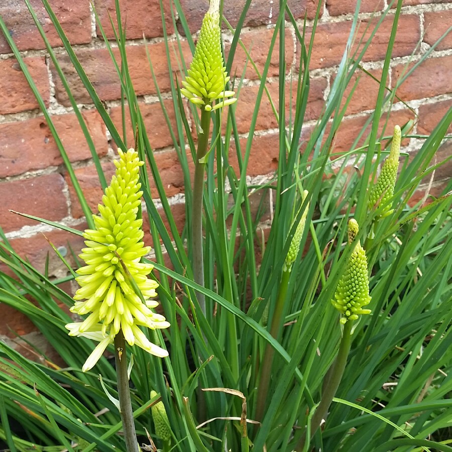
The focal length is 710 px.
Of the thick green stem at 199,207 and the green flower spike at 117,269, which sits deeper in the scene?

the thick green stem

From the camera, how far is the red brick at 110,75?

45 inches

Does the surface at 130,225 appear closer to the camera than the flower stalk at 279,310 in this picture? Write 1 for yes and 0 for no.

1

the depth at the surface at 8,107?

42 inches

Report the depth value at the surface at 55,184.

45 inches

